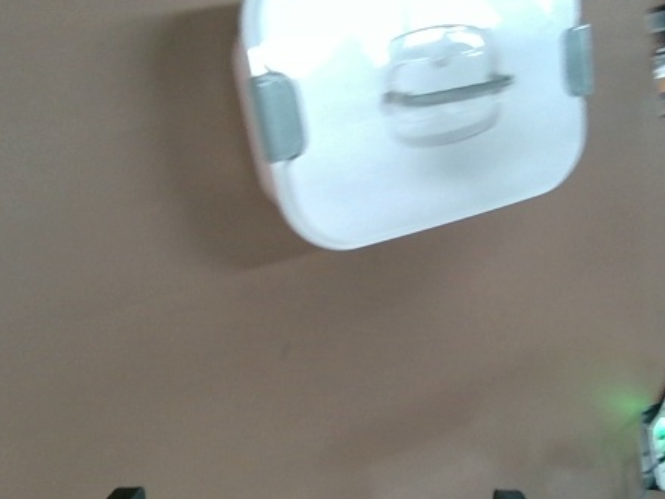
Based on this photo, what's the distance between the box at (321, 23) and pixel (429, 436)? In m, please. Round it. Digits only.
0.53

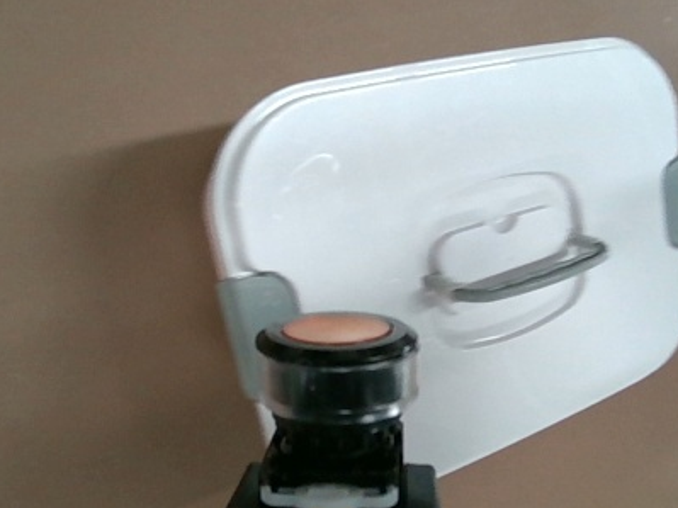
Based on this photo, what's the distance between pixel (507, 388) and the white box at (457, 250)? In m, please. Round it. Digits only.
0.10

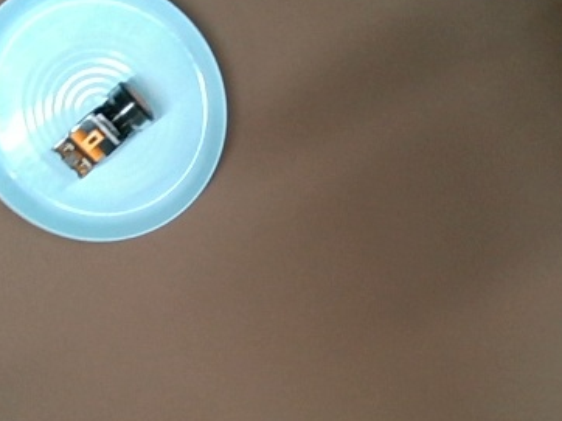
Based on this photo, what's the distance between the light blue plate at (13, 56) and the orange switch at (106, 132)? In m, please. Round it. Digits only.
0.09

